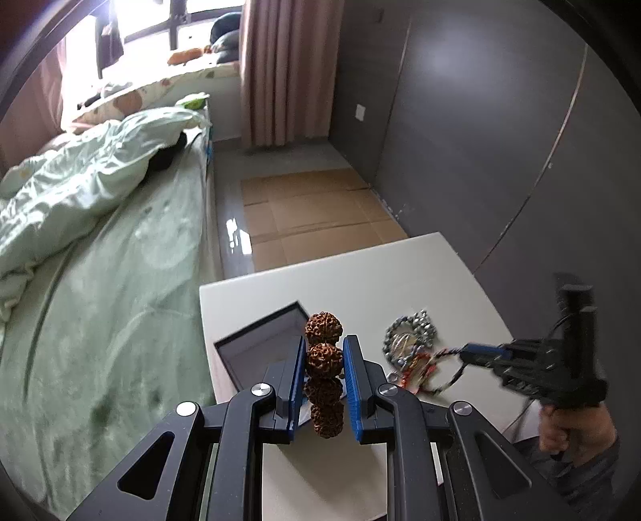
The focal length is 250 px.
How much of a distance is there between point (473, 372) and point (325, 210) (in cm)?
98.2

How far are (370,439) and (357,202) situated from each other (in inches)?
47.88

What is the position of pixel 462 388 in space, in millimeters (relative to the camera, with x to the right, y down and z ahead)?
(189, 147, 269)

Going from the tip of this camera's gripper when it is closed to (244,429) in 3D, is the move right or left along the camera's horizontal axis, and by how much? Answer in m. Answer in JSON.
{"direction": "left", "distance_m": 0.021}

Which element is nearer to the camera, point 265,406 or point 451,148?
point 265,406

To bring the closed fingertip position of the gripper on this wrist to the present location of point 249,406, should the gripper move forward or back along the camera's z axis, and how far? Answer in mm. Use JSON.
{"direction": "back", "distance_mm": 63}

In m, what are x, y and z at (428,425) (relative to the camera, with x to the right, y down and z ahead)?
(0.034, 0.046, 0.063)

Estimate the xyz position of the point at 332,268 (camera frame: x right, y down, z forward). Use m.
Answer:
(0.016, -0.015, 0.371)

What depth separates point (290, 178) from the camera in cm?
127.8

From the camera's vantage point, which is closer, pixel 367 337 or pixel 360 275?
pixel 367 337

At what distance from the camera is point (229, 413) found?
64 mm

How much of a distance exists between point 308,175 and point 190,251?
1.08 m

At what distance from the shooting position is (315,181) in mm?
1277

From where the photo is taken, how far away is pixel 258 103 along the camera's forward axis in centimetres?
115.3

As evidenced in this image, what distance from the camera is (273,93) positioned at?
3.720 ft

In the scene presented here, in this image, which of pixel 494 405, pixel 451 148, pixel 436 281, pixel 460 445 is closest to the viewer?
pixel 460 445

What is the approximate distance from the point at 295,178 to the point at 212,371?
1.22 meters

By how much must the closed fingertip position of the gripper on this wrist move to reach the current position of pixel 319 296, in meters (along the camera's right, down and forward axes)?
(-0.003, -0.010, 0.210)

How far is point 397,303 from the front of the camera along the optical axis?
1.127 feet

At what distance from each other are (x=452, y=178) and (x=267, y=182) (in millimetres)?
929

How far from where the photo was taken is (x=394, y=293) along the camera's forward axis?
35.3cm

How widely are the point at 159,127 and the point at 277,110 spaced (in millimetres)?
969

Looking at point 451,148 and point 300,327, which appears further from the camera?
point 451,148

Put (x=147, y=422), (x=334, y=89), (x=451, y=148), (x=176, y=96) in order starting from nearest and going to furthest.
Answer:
(x=147, y=422) < (x=451, y=148) < (x=176, y=96) < (x=334, y=89)

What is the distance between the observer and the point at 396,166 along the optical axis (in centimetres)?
101.6

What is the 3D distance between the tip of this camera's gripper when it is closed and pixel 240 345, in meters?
0.15

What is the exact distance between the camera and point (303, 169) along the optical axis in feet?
4.42
